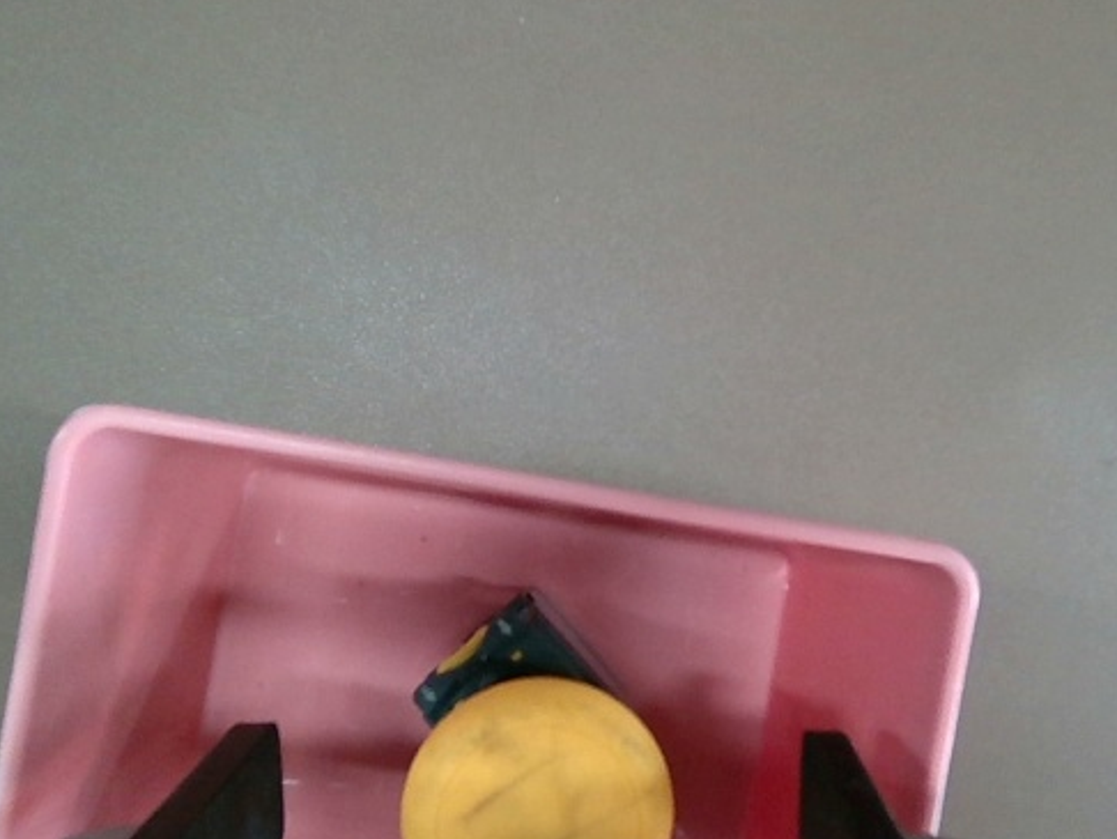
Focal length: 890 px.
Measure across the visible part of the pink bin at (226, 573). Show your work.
Actual size ≈ 14.6 cm
Edges: (13, 663), (936, 820)
Size in the image = √((936 − 13)² + (820 − 663)²) = 936 px
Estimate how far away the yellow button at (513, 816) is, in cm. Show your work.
Actual size ≈ 3.8 cm
Edges: (403, 816), (672, 816)
Size in the image = 672 − 403 = 269 px
Depth = focal length × actual size / size in the image = 890 × 3.8 / 269 = 12.6 cm
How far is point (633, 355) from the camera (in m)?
0.209
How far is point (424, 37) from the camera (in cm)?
20.4
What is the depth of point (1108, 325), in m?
0.222
